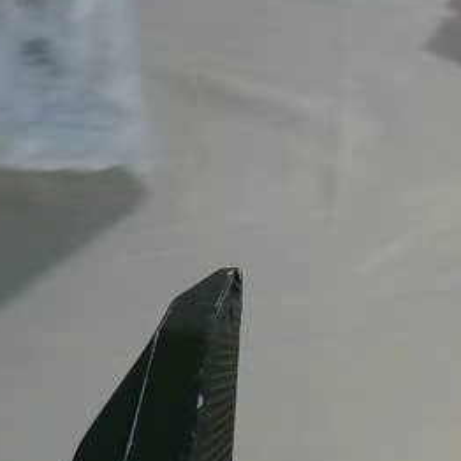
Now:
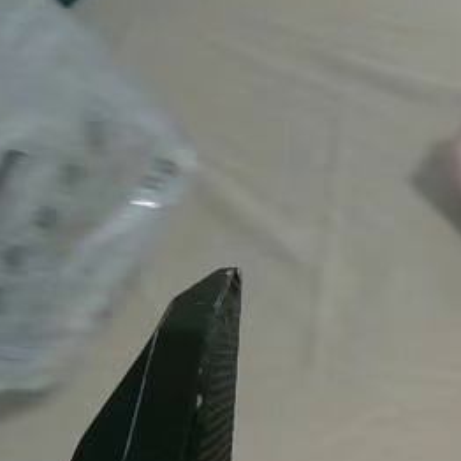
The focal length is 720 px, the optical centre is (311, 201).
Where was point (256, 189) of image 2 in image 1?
[253, 73]
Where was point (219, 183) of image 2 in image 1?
[211, 74]
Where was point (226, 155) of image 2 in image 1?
[217, 56]
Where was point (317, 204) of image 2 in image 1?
[324, 75]
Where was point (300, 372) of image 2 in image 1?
[326, 198]
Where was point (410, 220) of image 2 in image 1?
[432, 74]
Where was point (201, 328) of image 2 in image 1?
on the gripper
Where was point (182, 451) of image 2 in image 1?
on the gripper
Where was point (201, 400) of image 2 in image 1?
on the gripper
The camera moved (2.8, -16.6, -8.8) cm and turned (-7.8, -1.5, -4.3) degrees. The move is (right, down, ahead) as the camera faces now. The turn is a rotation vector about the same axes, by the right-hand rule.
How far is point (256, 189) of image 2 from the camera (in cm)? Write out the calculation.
Same point in image 1: (253, 73)
Lens distortion: small
Corrected for the turn = (253, 73) rotated by (7.8, 1.5, 4.3) degrees = (284, -34)
Disparity in y = -34 - 189 = -223 px
Pixels from centre = -34 - 201 = -235 px
Depth = (focal length · move down - pixels from centre · move ahead) / disparity = (720 · (-16.6) - (-235) · (-8.8)) / (-223) = (-11952 - 2068) / (-223) = -14020 / (-223) = 62.9 cm
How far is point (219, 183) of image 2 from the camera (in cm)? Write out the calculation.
Same point in image 1: (211, 74)
Lens distortion: small
Corrected for the turn = (211, 74) rotated by (7.8, 1.5, 4.3) degrees = (241, -36)
Disparity in y = -36 - 183 = -219 px
Pixels from centre = -36 - 201 = -237 px
Depth = (focal length · move down - pixels from centre · move ahead) / disparity = (720 · (-16.6) - (-237) · (-8.8)) / (-219) = (-11952 - 2085.6) / (-219) = -14037.6 / (-219) = 64.1 cm
